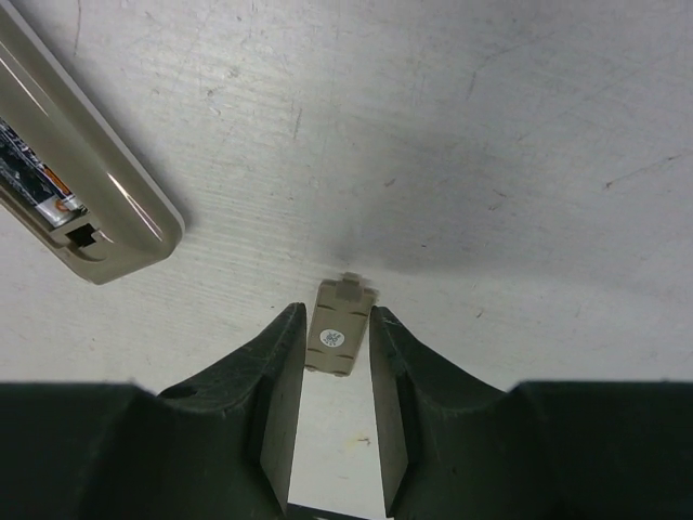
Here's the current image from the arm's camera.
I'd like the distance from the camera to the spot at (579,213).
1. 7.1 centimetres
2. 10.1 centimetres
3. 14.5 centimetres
3
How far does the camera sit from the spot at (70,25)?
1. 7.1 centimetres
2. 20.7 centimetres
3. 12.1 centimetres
3
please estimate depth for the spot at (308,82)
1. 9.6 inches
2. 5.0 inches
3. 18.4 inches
2
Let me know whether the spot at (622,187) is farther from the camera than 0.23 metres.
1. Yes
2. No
2
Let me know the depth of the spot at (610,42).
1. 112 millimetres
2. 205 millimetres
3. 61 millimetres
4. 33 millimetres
1
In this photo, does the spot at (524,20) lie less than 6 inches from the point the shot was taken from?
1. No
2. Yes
2
